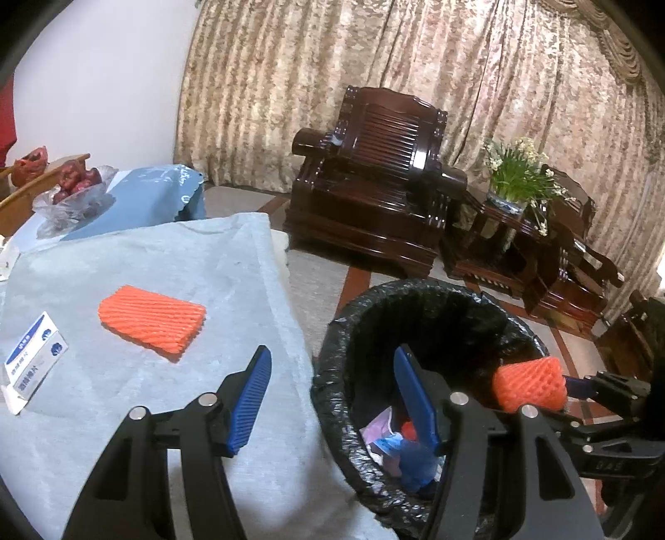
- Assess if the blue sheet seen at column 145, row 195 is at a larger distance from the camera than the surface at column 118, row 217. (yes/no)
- yes
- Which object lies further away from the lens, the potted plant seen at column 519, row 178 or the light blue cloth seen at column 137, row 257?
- the potted plant
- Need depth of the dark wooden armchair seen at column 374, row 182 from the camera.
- roughly 145.6 centimeters
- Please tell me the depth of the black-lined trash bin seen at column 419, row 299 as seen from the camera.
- roughly 33.7 centimeters
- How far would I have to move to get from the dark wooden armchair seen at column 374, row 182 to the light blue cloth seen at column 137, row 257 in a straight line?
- roughly 140.4 centimeters
